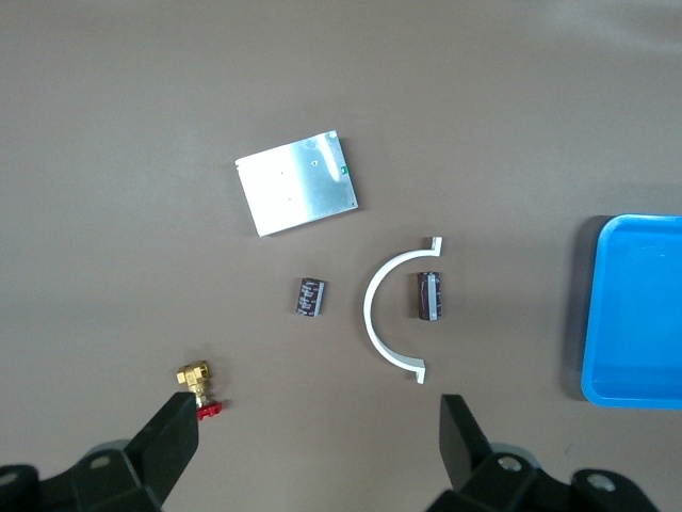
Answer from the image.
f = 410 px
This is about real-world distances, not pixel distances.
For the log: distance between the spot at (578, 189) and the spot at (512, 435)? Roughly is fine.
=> 14 in.
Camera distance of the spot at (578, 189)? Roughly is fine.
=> 22 in.
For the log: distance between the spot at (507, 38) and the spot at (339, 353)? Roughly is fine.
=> 19 in.
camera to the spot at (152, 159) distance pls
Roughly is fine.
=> 21 in.
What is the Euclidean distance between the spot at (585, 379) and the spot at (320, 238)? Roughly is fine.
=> 16 in.
